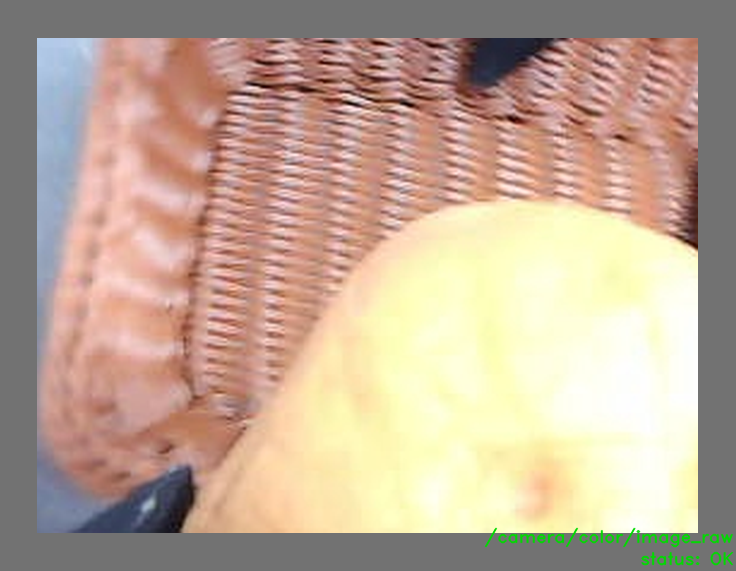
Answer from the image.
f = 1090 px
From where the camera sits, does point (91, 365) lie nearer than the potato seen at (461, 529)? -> nope
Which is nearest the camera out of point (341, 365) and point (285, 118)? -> point (341, 365)
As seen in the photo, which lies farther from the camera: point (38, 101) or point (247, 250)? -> point (38, 101)
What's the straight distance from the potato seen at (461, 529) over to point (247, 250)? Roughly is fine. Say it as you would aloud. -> thirty-seven centimetres
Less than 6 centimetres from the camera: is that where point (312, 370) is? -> nope
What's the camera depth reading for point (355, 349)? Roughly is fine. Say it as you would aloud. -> eleven centimetres
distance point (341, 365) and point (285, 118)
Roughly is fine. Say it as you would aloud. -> thirty-nine centimetres
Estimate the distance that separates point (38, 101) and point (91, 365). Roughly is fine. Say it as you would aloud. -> nineteen centimetres
